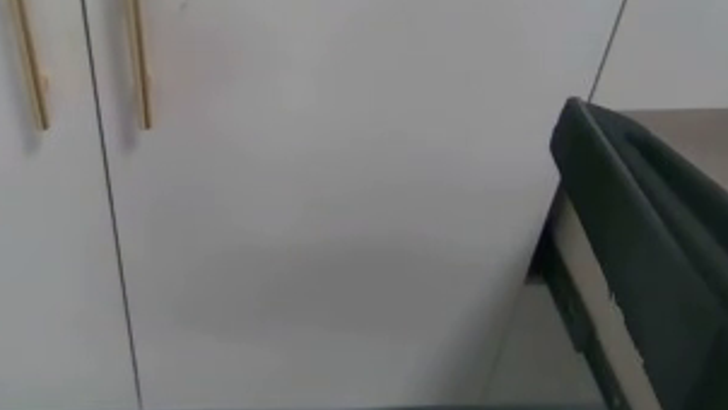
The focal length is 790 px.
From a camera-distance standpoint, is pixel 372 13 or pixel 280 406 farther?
pixel 280 406

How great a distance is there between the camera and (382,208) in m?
0.740

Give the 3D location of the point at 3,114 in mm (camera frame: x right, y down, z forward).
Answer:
(-288, -72, 583)

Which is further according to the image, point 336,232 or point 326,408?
point 326,408

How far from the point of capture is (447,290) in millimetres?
844

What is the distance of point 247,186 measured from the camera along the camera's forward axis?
690mm

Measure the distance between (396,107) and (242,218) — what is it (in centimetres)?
17.7

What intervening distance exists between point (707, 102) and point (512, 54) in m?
0.192

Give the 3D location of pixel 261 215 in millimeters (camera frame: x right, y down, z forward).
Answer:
(-96, 10, 720)

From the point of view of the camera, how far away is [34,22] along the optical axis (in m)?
0.532

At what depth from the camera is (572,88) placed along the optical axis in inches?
26.54

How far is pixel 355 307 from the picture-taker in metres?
0.840

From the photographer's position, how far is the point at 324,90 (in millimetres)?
630

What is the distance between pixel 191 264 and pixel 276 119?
0.632 ft

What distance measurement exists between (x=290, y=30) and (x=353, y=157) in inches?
5.79

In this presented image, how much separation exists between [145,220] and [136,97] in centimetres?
16.0

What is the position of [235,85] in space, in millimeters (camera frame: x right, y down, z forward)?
(-103, -95, 608)

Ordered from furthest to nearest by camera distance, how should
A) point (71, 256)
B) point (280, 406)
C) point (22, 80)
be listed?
point (280, 406) → point (71, 256) → point (22, 80)

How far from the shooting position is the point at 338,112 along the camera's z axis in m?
0.649

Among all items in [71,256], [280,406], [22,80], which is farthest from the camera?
[280,406]

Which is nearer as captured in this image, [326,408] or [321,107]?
[321,107]

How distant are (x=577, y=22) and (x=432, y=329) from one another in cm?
38.8

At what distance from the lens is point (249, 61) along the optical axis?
596 mm
